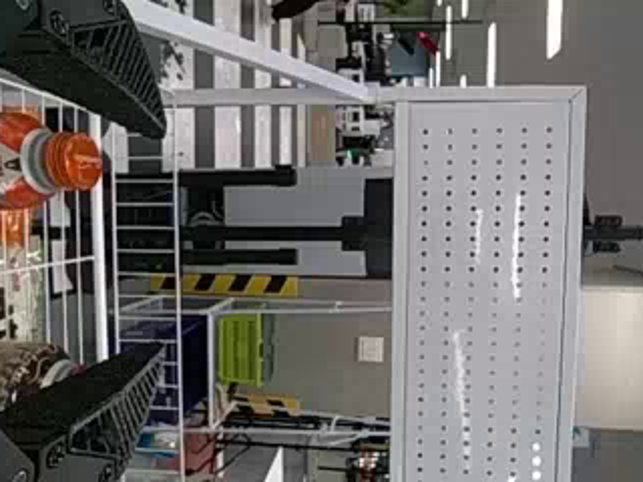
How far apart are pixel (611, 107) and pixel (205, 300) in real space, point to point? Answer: About 2.78 m.
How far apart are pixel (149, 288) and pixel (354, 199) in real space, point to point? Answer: About 1.15 m.
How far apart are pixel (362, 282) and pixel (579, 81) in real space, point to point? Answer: About 2.46 m.
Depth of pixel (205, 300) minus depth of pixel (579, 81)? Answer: My estimate is -1.00 m.
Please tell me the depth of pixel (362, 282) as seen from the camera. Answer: I'd say 2.16 m.
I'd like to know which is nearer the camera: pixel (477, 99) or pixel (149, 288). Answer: Going with pixel (477, 99).
